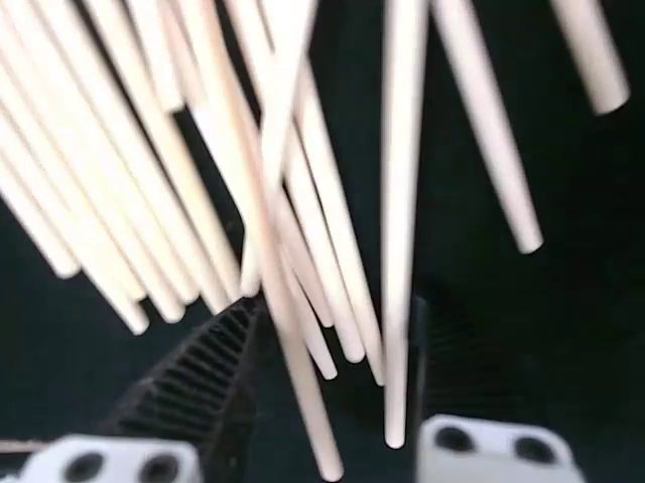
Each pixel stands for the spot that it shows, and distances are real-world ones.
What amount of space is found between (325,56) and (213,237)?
0.050 meters

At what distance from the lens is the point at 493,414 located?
82mm

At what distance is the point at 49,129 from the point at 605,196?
12.8 centimetres

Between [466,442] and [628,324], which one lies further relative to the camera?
[628,324]

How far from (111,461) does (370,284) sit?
71mm

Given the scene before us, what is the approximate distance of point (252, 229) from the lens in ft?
0.363

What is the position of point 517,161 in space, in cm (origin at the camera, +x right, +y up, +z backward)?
(4.6, 1.7, -10.5)

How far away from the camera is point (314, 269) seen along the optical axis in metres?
0.118

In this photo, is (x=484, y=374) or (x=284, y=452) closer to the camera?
(x=484, y=374)

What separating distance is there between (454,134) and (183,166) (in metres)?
0.062

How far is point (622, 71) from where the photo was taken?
0.312 ft

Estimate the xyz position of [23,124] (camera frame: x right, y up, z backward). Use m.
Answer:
(-0.066, 0.025, -0.103)

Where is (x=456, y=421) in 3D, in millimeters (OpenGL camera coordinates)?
(24, -33, -80)

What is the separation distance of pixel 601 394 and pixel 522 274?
0.051 m

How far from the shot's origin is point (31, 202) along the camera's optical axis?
110mm

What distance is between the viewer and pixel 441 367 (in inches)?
3.68

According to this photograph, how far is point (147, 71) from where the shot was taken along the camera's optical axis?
0.098 meters

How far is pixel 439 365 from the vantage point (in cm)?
9.4

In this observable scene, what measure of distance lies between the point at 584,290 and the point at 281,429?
0.098 m

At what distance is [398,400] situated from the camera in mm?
133

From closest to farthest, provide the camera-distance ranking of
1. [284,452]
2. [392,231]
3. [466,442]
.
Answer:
1. [466,442]
2. [392,231]
3. [284,452]

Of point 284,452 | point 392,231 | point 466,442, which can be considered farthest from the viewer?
point 284,452

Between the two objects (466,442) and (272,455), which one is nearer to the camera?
(466,442)
